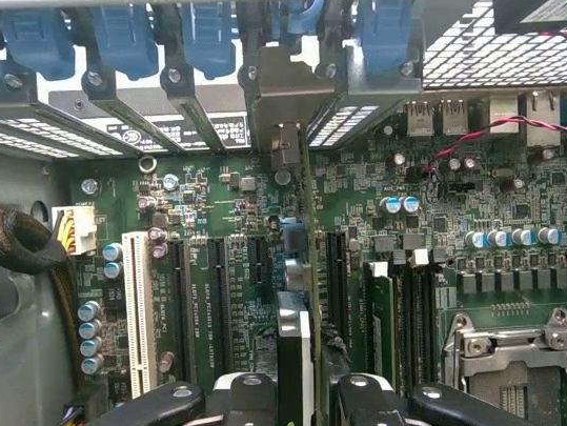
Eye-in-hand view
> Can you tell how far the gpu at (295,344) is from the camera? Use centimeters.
Around 13.5 centimeters
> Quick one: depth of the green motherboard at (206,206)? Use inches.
Around 8.5 inches
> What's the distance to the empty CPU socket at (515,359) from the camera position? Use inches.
Around 8.7 inches
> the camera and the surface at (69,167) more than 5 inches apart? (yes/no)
Yes
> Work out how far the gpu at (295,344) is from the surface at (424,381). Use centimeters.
Around 12.1 centimeters
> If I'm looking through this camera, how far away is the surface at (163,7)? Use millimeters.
Around 98 millimeters
